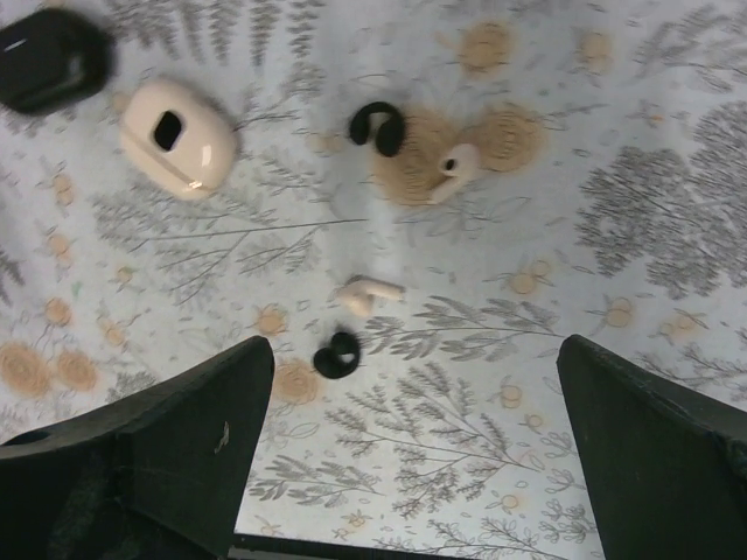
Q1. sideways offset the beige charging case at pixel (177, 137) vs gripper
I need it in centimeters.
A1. My estimate is 10.8 centimeters to the left.

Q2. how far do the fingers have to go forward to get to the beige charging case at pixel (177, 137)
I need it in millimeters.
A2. 116 millimeters in the pointing direction.

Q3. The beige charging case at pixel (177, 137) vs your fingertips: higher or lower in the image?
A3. The beige charging case at pixel (177, 137) is higher in the image.

